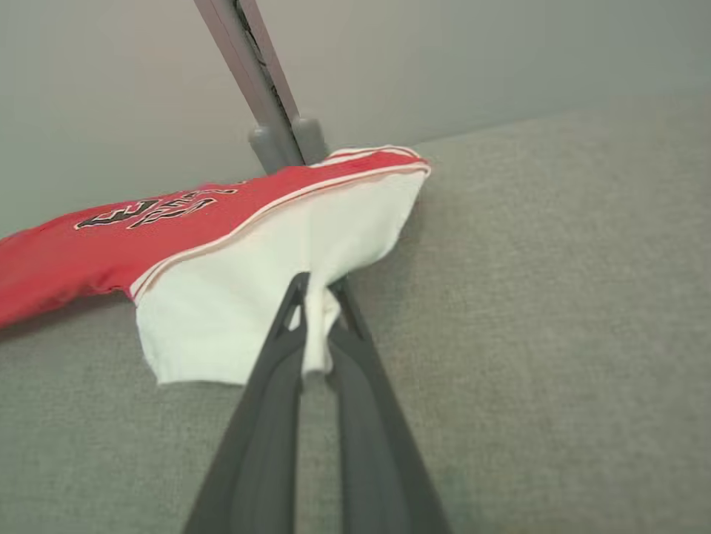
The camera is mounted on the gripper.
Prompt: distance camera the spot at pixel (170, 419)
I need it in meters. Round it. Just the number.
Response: 0.17

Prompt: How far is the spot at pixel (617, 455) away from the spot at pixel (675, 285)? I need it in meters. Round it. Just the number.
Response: 0.08

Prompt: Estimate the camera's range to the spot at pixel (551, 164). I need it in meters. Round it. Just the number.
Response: 0.23

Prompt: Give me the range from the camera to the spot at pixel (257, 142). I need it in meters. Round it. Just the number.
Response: 0.51

